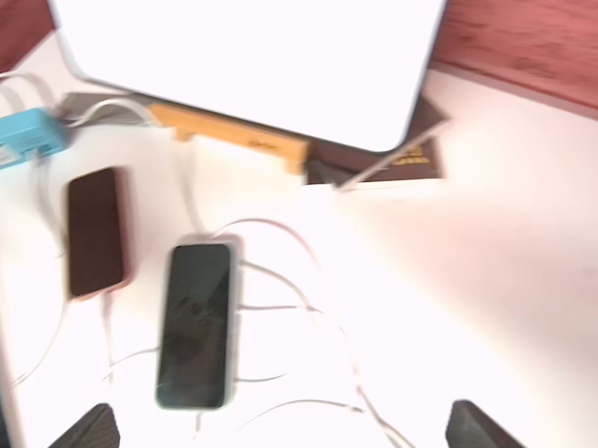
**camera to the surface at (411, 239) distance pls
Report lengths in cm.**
Along the camera's viewing axis, the surface at (411, 239) is 36.9 cm out.

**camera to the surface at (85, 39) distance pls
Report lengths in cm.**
Along the camera's viewing axis, the surface at (85, 39) is 40.0 cm out.

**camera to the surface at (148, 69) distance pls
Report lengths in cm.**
Along the camera's viewing axis, the surface at (148, 69) is 39.4 cm out.

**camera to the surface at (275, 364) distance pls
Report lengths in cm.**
Along the camera's viewing axis, the surface at (275, 364) is 32.9 cm out.

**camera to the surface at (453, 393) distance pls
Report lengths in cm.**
Along the camera's viewing axis, the surface at (453, 393) is 31.0 cm out.

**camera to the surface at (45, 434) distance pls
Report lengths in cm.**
Along the camera's viewing axis, the surface at (45, 434) is 31.5 cm out.

